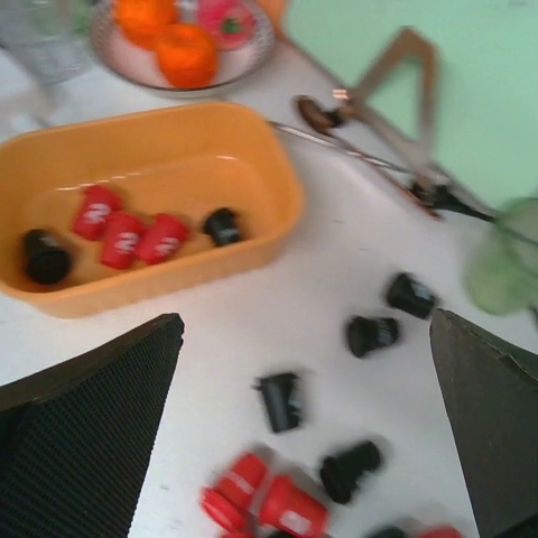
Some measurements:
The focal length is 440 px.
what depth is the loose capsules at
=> Maybe 32.2 centimetres.
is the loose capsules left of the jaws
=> yes
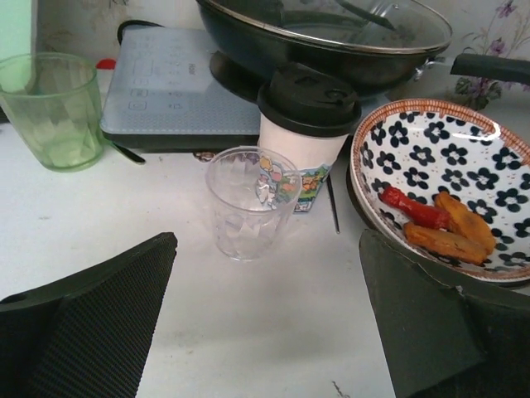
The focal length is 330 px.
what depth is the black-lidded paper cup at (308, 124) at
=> Maybe 24.4 centimetres.
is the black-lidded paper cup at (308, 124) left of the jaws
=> no
